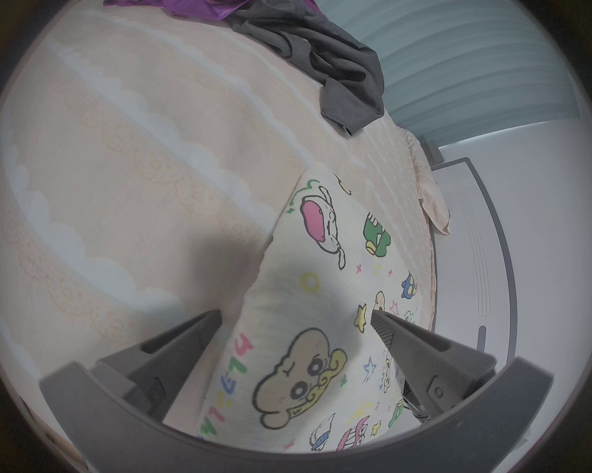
**Question:** I'd like the distance from the camera to the point at column 148, row 253. Use a full sentence.
**Answer:** Relative to the camera, the point at column 148, row 253 sits at a depth of 56 mm.

**Question:** Taking 50 mm as the threshold, is the point at column 243, row 100 beyond it from the camera? True or false?
**Answer:** True

**Question:** Is distance camera to the point at column 420, row 116 smaller than 580 mm? True or false?
**Answer:** False

**Question:** Checking: how far is the point at column 190, row 114 from my camera right now? Use a full sentence.
**Answer:** Looking through the camera, the point at column 190, row 114 is about 72 mm away.

**Question:** In this picture, how far from the camera is the point at column 435, row 202? Use a full sentence.
**Answer:** The depth of the point at column 435, row 202 is 643 mm.

**Question:** what is distance of the point at column 215, row 126 to the camera
Use a full sentence.
**Answer:** The point at column 215, row 126 is at a depth of 83 mm.

**Question:** how far between the point at column 190, row 114 and the point at column 215, row 126
Use a full sentence.
**Answer:** distance from the point at column 190, row 114 to the point at column 215, row 126 is roughly 18 mm

